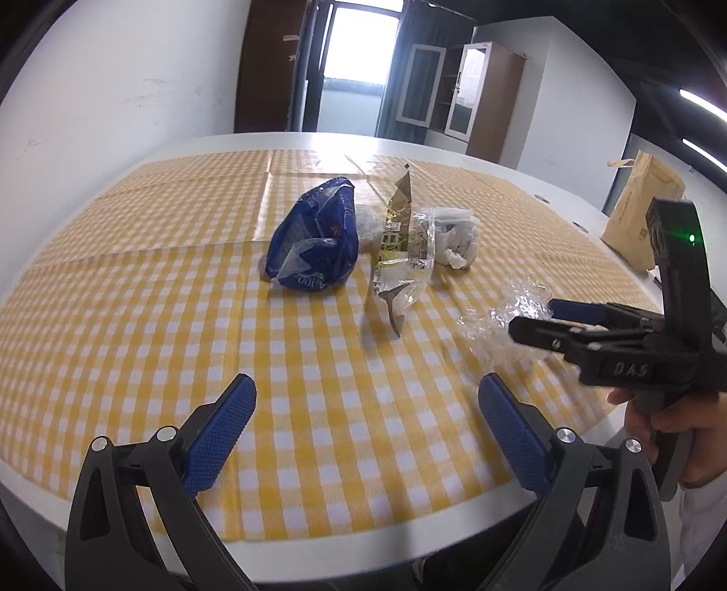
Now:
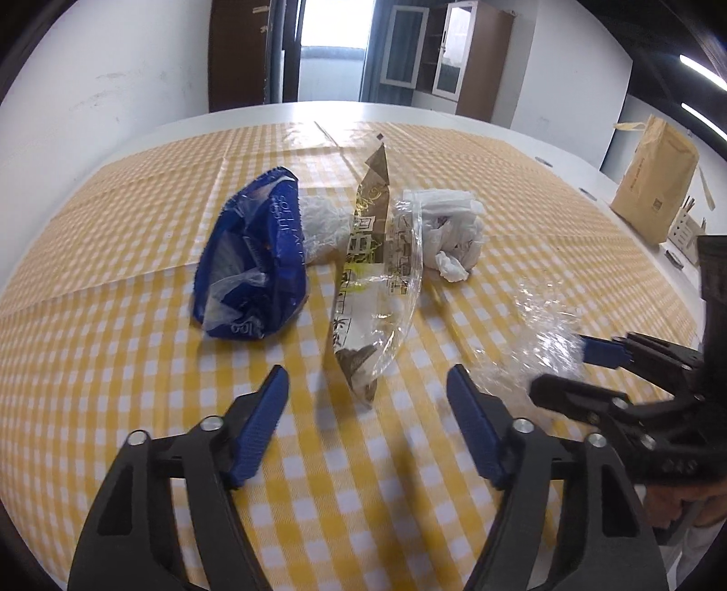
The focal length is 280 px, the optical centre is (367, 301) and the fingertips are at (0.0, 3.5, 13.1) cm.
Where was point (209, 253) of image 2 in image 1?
[283, 229]
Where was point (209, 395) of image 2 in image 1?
[278, 322]
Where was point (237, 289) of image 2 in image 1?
[312, 249]
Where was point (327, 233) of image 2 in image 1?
[366, 230]
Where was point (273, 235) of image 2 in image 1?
[341, 216]
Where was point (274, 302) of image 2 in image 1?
[336, 262]
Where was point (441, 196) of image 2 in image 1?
[449, 211]
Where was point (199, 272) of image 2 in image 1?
[272, 242]
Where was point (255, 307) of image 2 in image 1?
[320, 265]
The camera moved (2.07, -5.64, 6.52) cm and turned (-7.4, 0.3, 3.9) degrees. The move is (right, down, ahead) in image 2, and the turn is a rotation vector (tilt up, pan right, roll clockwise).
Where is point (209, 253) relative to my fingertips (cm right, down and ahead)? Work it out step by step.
Match in image 1: (283, 229)
Lens distortion: too large to triangulate
Depth by eye ≈ 14.9 cm
Right of the camera ≈ -9.6 cm
Down from the camera ≈ -2.9 cm
Offset = (right, down, depth) - fingertips = (-9.6, -2.9, 14.9) - (0.0, 3.5, 13.1) = (-9.6, -6.4, 1.8) cm
Would the fingertips close on that exact spot? no
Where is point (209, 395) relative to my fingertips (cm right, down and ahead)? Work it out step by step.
Match in image 1: (278, 322)
Lens distortion: too large to triangulate
Depth by eye ≈ 12.6 cm
Right of the camera ≈ -8.4 cm
Down from the camera ≈ 5.0 cm
Offset = (right, down, depth) - fingertips = (-8.4, 5.0, 12.6) - (0.0, 3.5, 13.1) = (-8.4, 1.5, -0.5) cm
Would the fingertips close on that exact spot? no
